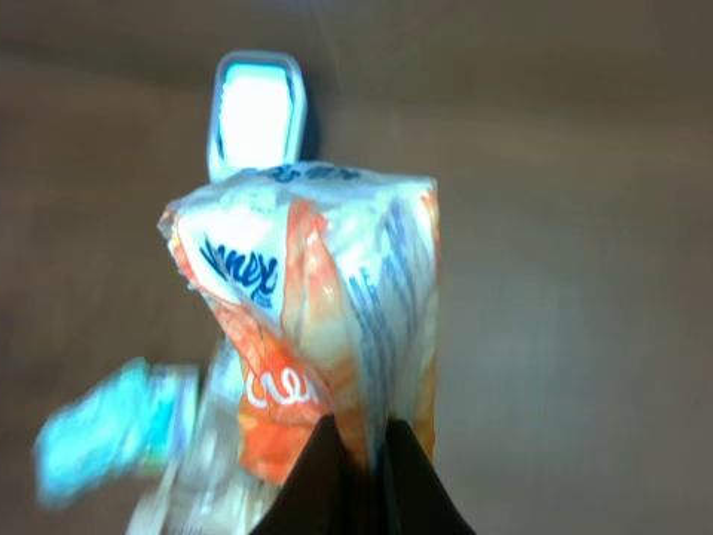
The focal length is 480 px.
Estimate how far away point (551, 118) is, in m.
0.485
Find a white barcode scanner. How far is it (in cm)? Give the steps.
Pixel: (257, 109)
Endpoints: (211, 115), (305, 115)
Apparent span = 305 - 211 = 94 px
Actual span ≈ 9.3 cm
Distance = focal length * actual span / apparent span = 480 * 9.3 / 94 = 47.5 cm
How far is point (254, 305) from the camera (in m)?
0.090
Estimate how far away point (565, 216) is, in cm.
46.2
